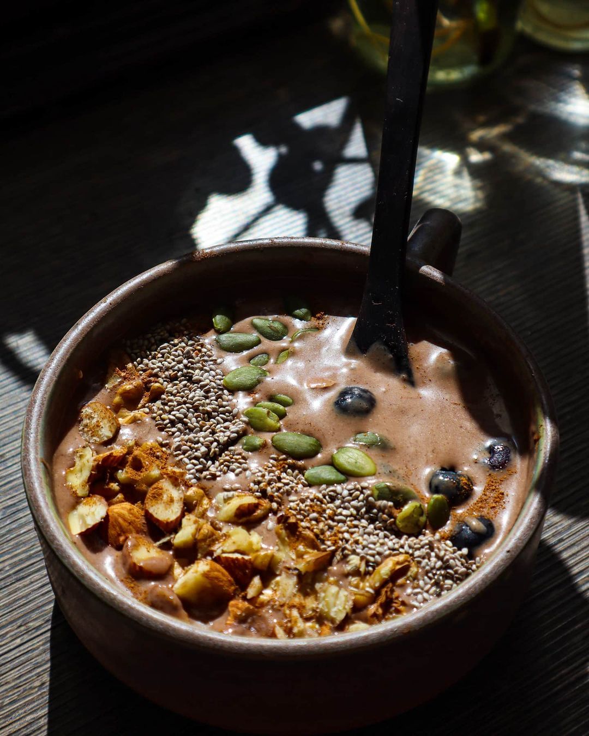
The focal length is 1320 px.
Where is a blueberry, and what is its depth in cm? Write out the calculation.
Pixel: (472, 534)
Opposite edges: (452, 543), (492, 523)
Size in the image = √((492 − 452)² + (543 − 523)²) = 45 px
Actual size ≈ 1.1 cm
Distance from the camera = focal length × actual size ÷ size in the image = 1320 × 1.1 ÷ 45 = 32.3 cm
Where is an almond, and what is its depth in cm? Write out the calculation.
Pixel: (205, 585)
Opposite edges: (174, 585), (236, 586)
Size in the image = √((236 − 174)² + (586 − 585)²) = 62 px
Actual size ≈ 1.4 cm
Distance from the camera = focal length × actual size ÷ size in the image = 1320 × 1.4 ÷ 62 = 29.8 cm
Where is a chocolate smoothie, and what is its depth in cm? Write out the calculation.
Pixel: (288, 473)
Opposite edges: (53, 469), (528, 473)
Size in the image = √((528 − 53)² + (473 − 469)²) = 475 px
Actual size ≈ 11.9 cm
Distance from the camera = focal length × actual size ÷ size in the image = 1320 × 11.9 ÷ 475 = 33.1 cm
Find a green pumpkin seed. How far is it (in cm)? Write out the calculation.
Pixel: (296, 445)
Opposite edges: (271, 439), (320, 450)
Size in the image = √((320 − 271)² + (450 − 439)²) = 50 px
Actual size ≈ 1.3 cm
Distance from the camera = focal length × actual size ÷ size in the image = 1320 × 1.3 ÷ 50 = 34.3 cm
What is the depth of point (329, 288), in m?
0.375
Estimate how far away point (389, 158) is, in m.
0.345
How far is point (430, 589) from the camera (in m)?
0.311
